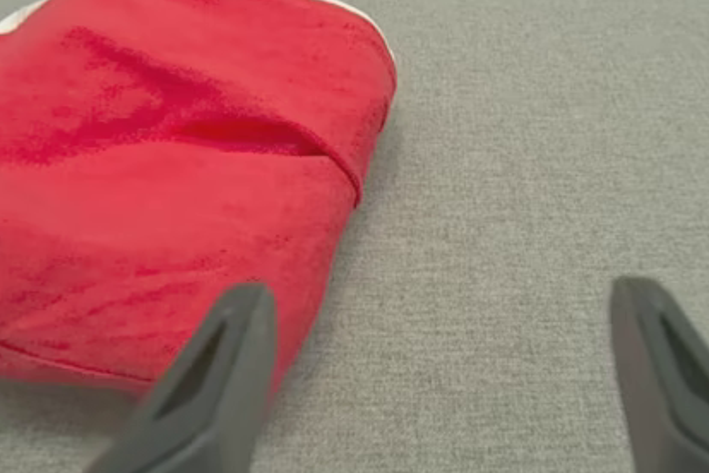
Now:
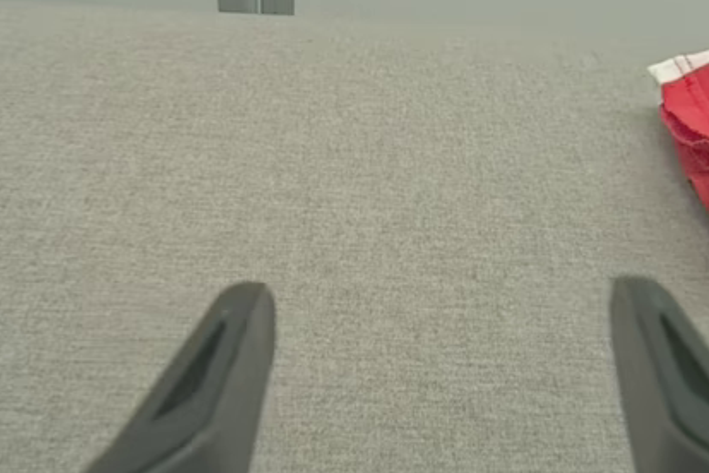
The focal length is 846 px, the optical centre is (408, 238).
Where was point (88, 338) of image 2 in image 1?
hidden
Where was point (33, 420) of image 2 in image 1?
out of view
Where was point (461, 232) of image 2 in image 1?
[435, 190]
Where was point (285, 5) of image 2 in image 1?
out of view
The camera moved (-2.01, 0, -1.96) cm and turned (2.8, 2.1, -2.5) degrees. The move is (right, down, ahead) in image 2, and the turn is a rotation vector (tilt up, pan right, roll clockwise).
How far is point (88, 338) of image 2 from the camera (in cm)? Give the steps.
Match in image 1: hidden, so can't triangulate
Depth ≈ 25.0 cm
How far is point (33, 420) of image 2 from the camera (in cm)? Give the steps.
Match in image 1: out of view, so can't triangulate
Depth ≈ 22.7 cm
